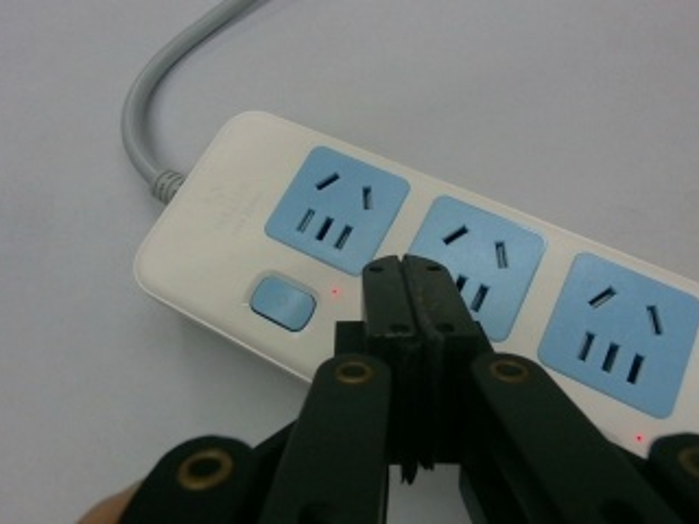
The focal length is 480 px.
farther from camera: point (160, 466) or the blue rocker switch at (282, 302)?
The blue rocker switch at (282, 302).
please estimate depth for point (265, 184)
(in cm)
14.9cm.
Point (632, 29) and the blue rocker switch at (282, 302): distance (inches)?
7.1in.
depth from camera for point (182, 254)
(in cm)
14.4cm.
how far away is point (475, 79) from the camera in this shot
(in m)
0.189m.
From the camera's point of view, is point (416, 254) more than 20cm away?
No.
